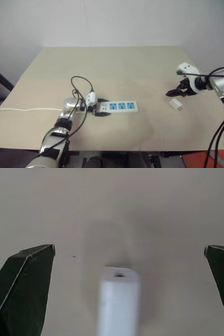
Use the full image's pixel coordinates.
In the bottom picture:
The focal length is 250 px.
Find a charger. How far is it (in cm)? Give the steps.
Position in the image: (118, 315)
Opposite edges: (97, 316), (137, 319)
Size in pixels = sqrt((137 - 97)^2 + (319 - 316)^2) = 40 px
Real size ≈ 2.4 cm
Depth = focal length * real size / size in pixels = 250 * 2.4 / 40 = 15.0 cm
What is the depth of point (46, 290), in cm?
9.3
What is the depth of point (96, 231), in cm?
17.7
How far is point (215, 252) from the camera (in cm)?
9.6
